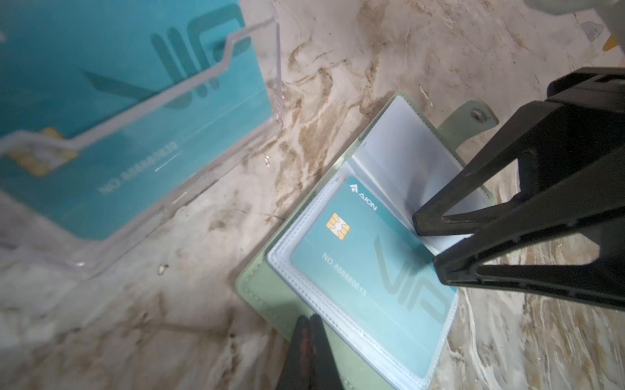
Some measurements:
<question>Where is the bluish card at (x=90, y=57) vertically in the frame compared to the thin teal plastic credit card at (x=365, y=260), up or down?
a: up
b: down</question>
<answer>a: up</answer>
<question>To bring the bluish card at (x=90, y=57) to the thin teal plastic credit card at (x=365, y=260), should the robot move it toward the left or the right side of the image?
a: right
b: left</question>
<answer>a: right</answer>
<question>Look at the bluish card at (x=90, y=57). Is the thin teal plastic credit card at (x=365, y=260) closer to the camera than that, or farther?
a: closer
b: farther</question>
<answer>b: farther</answer>
